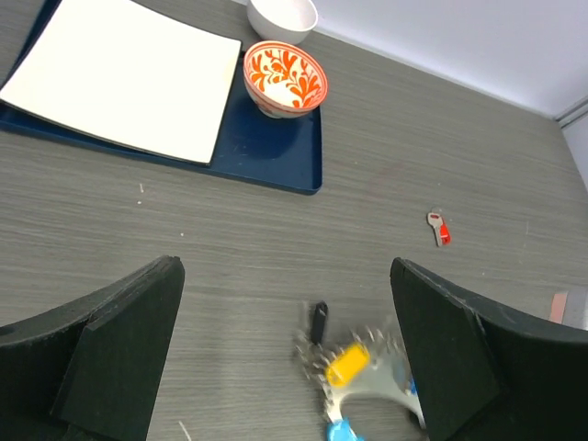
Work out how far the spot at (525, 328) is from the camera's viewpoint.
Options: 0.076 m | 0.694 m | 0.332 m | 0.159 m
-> 0.076 m
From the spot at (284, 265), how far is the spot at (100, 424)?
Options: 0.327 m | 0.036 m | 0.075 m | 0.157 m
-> 0.327 m
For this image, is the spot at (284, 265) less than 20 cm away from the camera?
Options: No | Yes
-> No
